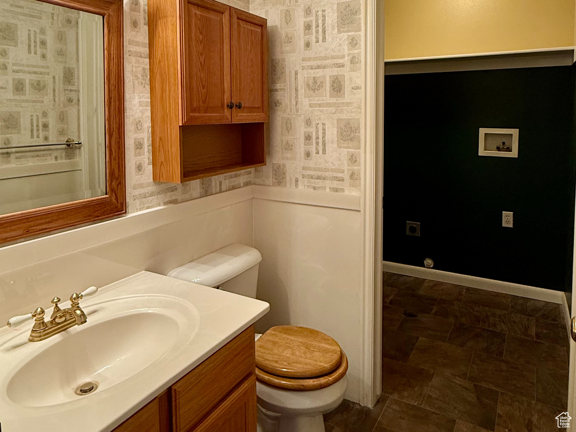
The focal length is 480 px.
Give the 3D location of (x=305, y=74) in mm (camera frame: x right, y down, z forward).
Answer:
(80, -646, 2205)

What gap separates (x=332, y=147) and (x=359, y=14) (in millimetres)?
564

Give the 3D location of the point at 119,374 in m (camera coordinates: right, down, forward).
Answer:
(-0.49, 0.46, 1.41)

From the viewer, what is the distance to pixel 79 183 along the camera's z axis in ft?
5.16

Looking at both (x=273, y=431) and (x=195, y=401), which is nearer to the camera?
(x=195, y=401)

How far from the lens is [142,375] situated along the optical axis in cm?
118

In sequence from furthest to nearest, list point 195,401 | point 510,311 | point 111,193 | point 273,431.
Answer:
point 510,311 → point 273,431 → point 111,193 → point 195,401

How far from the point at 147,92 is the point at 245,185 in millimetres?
767

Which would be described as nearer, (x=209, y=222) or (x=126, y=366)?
(x=126, y=366)

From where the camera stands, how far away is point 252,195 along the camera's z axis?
97.3 inches

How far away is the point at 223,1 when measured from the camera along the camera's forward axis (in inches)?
84.0

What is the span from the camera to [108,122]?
1639mm

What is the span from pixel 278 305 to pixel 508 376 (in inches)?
50.3

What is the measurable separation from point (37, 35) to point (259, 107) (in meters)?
0.97

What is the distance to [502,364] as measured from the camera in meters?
2.68

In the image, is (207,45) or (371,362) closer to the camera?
(207,45)

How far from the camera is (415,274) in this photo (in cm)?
405

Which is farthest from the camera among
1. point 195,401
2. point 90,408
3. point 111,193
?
point 111,193

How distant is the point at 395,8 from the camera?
3674 millimetres

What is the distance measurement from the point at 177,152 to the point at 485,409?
182 centimetres

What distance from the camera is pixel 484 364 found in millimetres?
2682

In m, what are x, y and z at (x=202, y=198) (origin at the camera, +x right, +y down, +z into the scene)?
(-0.38, -0.08, 2.12)

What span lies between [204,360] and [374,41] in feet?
4.74
